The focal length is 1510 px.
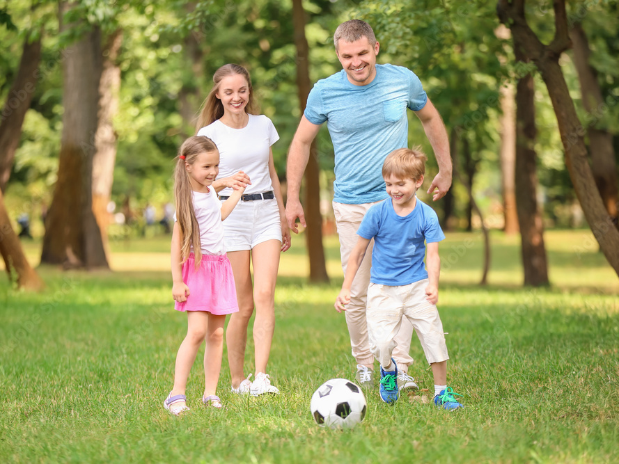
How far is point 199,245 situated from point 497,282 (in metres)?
25.2

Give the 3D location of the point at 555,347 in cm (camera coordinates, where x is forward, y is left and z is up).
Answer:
(1363, -222, -104)

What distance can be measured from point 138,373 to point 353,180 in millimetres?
3041

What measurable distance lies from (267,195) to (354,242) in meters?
0.72

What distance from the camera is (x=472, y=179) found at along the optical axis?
3109 inches

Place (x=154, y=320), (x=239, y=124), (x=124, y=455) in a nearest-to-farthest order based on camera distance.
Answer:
(x=124, y=455) < (x=239, y=124) < (x=154, y=320)

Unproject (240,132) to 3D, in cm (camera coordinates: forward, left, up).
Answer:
(1089, 50, 72)

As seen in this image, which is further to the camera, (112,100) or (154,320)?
(112,100)

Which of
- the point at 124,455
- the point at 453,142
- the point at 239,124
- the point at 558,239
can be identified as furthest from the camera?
the point at 558,239

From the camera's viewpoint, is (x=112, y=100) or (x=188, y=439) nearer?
(x=188, y=439)

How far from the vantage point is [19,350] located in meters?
15.3

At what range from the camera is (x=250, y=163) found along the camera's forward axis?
10.9 m

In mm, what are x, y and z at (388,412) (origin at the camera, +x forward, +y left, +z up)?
(9307, -490, -1118)

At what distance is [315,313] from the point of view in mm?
20704

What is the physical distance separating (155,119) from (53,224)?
25362 mm

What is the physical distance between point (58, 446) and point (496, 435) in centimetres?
239

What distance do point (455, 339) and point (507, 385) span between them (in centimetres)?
484

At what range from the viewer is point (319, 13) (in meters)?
41.5

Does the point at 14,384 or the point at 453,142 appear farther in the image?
the point at 453,142

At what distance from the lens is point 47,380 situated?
1225cm

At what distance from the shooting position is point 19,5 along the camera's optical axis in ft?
128

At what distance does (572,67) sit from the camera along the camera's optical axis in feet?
187

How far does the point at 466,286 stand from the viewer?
1209 inches
